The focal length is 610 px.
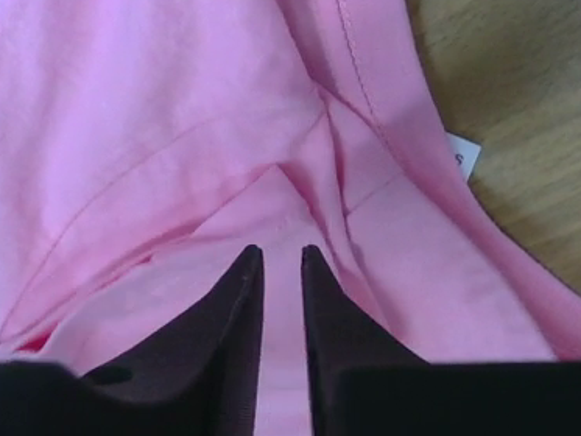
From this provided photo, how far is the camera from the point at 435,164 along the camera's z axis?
16.5cm

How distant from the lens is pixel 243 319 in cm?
10.7

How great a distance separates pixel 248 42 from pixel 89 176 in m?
0.076

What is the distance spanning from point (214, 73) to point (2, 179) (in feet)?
0.286

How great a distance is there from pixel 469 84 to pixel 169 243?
10.8cm

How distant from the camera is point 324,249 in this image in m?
0.181

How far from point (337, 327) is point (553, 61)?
0.306 feet

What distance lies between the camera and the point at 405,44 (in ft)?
0.495

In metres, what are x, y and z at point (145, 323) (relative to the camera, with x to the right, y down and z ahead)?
(-0.052, 0.038, 0.225)

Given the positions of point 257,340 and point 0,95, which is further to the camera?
point 0,95

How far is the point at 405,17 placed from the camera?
5.82 inches

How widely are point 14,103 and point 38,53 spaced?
0.063 feet

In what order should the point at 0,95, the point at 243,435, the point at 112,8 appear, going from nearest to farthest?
the point at 243,435
the point at 112,8
the point at 0,95

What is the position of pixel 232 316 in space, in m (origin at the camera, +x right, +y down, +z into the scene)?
(-0.009, 0.016, 0.102)

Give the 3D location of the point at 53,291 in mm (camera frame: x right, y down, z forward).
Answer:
(-88, 27, 232)

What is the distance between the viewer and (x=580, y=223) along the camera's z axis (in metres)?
0.164

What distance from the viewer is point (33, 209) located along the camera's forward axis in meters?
0.209

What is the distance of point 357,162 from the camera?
0.550 ft

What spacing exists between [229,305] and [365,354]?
0.031m

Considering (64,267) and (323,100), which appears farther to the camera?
(64,267)

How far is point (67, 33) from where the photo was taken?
168 millimetres

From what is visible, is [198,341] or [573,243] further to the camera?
[573,243]

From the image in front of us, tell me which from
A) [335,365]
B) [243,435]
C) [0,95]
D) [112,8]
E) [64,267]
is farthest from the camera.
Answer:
[64,267]
